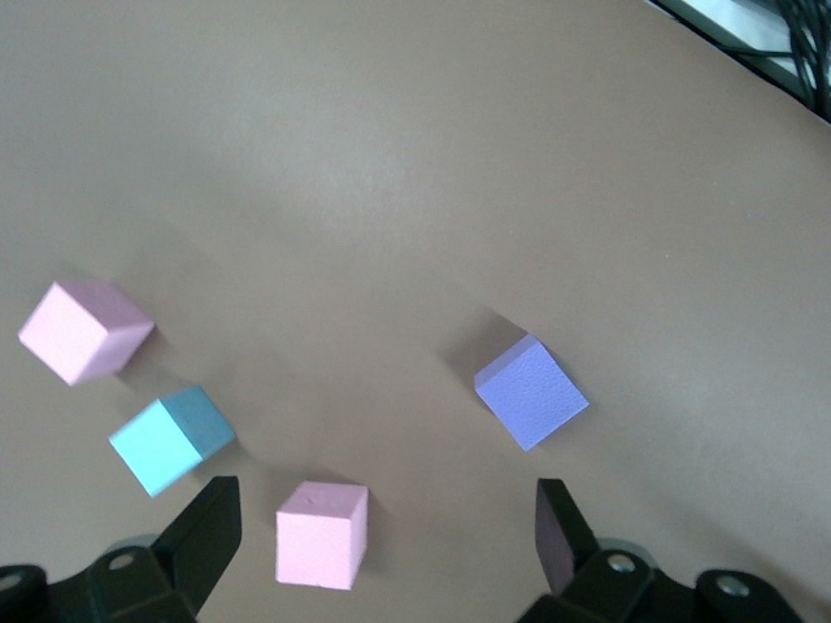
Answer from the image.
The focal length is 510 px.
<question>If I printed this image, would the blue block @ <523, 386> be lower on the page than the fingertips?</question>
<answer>no</answer>
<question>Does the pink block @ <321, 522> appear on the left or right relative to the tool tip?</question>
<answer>left</answer>
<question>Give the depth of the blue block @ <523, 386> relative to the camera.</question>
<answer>~374 mm</answer>
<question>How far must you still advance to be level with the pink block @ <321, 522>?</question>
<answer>~225 mm</answer>
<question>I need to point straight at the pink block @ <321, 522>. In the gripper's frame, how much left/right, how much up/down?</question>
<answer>left: 68 mm, down: 122 mm</answer>
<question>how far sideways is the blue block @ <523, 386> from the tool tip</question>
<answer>right: 87 mm</answer>
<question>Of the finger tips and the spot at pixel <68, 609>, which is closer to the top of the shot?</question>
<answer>the finger tips</answer>
